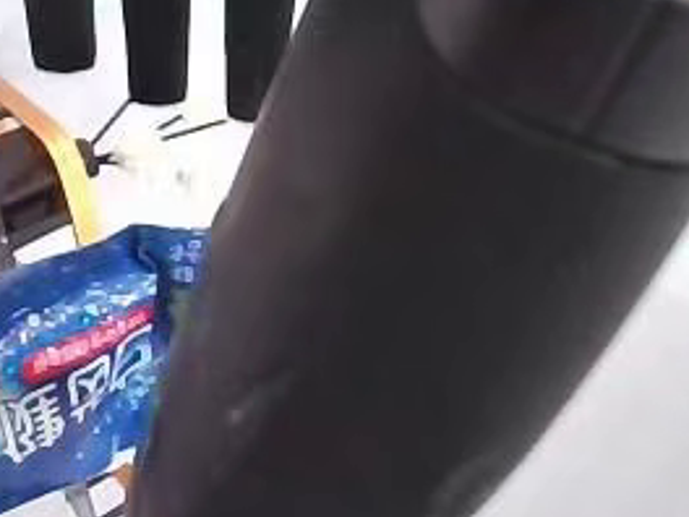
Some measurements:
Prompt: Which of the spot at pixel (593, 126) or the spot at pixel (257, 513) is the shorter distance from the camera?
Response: The spot at pixel (593, 126).

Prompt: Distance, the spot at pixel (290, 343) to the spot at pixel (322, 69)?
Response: 0.023m.

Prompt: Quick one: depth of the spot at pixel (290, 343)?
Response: 0.068m.

